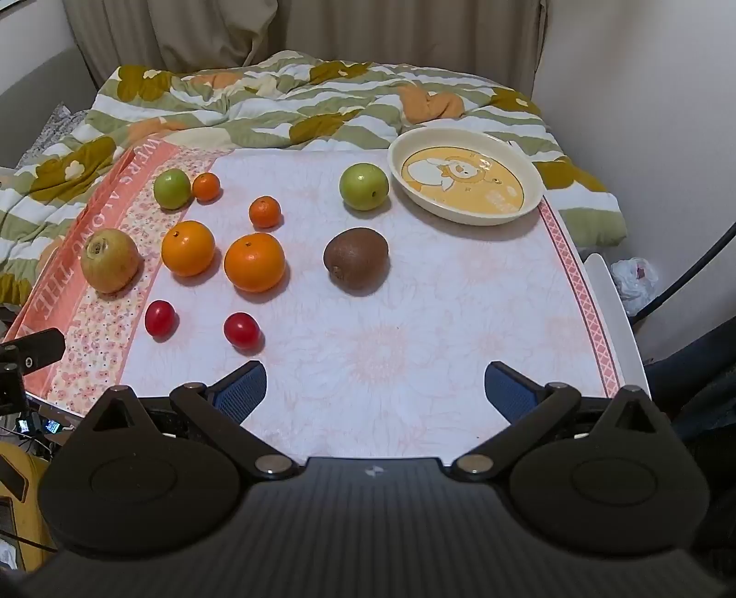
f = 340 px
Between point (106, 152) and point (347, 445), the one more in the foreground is point (347, 445).
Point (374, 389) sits 10.3 inches from the camera.
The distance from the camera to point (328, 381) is 10.5 inches.
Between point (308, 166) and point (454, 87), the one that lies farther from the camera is point (454, 87).
